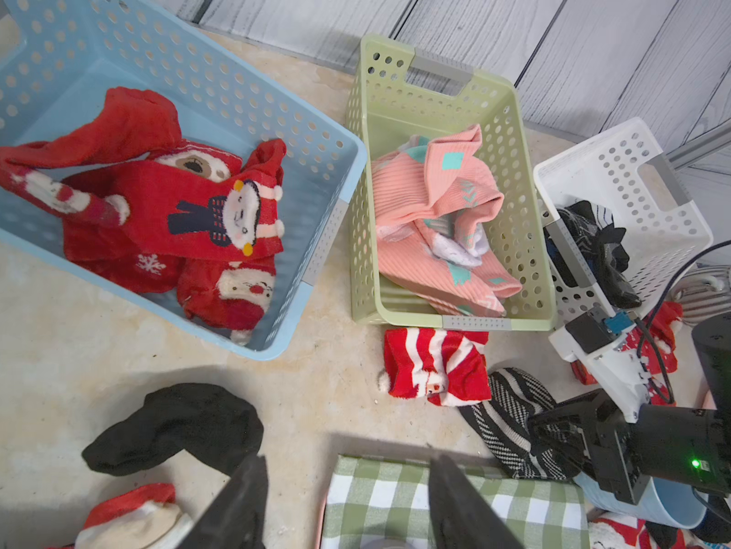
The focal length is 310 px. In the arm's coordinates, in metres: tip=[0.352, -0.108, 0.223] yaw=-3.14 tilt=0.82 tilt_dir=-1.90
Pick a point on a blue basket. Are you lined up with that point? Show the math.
Blue basket: pixel (92, 46)
Going straight down, the gripper lands at: (266, 415)
Error right in the image ≈ -0.187 m
Error up in the image ≈ 0.319 m
Image right, in the arm's axes = (cos(yaw), sin(yaw)) = (cos(-3.14), sin(-3.14)) = (-1.000, -0.002)
Image up, in the arm's axes = (-sin(yaw), cos(yaw)) = (0.002, -1.000)
Move = error right × image right + error up × image up = -0.187 × (-1.000, -0.002) + 0.319 × (0.002, -1.000) = (0.188, -0.319) m
New position = tip + move = (0.352, -0.108) + (0.188, -0.319) = (0.540, -0.427) m
Distance to move = √(0.188² + (-0.319)²) = 0.370 m
Lined up (within 0.02 m)? 0.370 ≥ 0.02, so no
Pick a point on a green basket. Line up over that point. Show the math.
Green basket: pixel (394, 109)
Going straight down, the gripper lands at: (266, 415)
Error right in the image ≈ 0.139 m
Error up in the image ≈ 0.347 m
Image right, in the arm's axes = (cos(yaw), sin(yaw)) = (cos(-3.14), sin(-3.14)) = (-1.000, -0.002)
Image up, in the arm's axes = (-sin(yaw), cos(yaw)) = (0.002, -1.000)
Move = error right × image right + error up × image up = 0.139 × (-1.000, -0.002) + 0.347 × (0.002, -1.000) = (-0.138, -0.347) m
New position = tip + move = (0.352, -0.108) + (-0.138, -0.347) = (0.214, -0.455) m
Distance to move = √((-0.138)² + (-0.347)²) = 0.373 m
Lined up before moving (within 0.02 m)? 0.373 ≥ 0.02, so no
